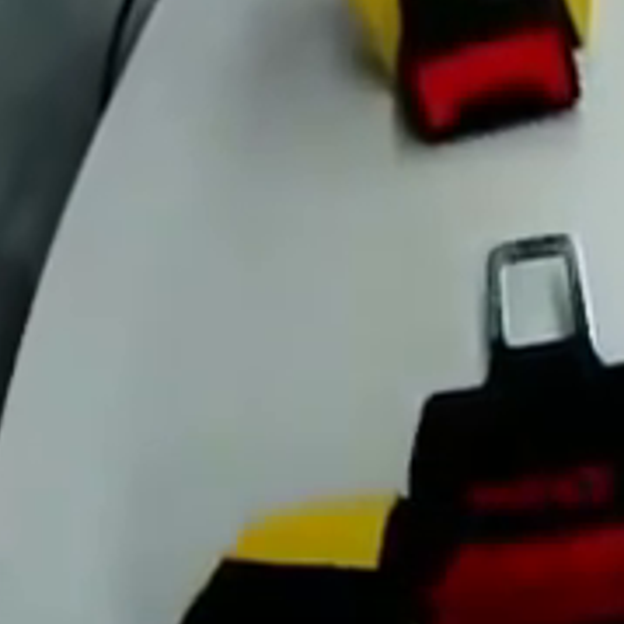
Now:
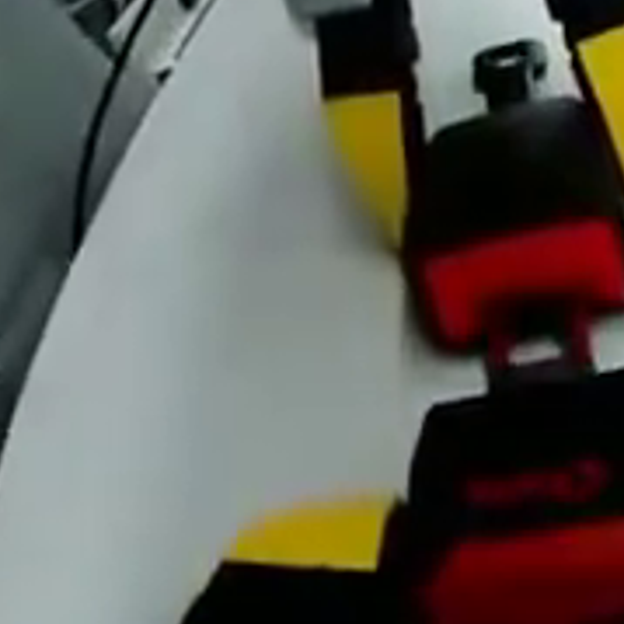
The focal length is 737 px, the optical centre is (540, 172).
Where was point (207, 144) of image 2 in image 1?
[213, 25]
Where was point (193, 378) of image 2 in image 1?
[215, 188]
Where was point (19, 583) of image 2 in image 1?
[62, 364]
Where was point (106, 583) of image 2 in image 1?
[142, 345]
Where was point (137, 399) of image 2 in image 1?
[167, 210]
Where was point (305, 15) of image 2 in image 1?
out of view
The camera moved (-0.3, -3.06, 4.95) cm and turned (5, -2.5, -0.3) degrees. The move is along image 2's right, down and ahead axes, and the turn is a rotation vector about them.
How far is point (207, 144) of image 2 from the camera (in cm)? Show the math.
Match in image 1: (213, 25)
Lens distortion: too large to triangulate
Depth ≈ 28.3 cm
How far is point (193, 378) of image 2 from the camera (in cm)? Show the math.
Match in image 1: (215, 188)
Lens distortion: too large to triangulate
Depth ≈ 17.5 cm
